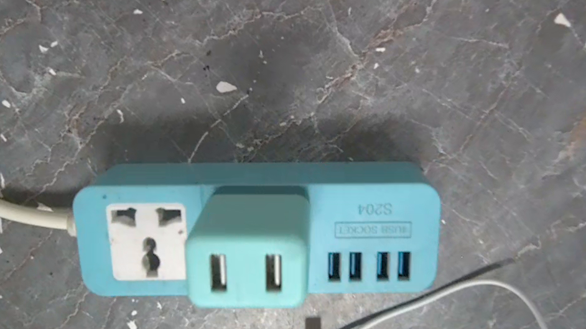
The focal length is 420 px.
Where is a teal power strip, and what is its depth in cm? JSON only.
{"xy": [226, 234], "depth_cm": 13.6}
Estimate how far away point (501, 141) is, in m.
0.208
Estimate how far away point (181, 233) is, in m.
0.182
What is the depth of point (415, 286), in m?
0.190
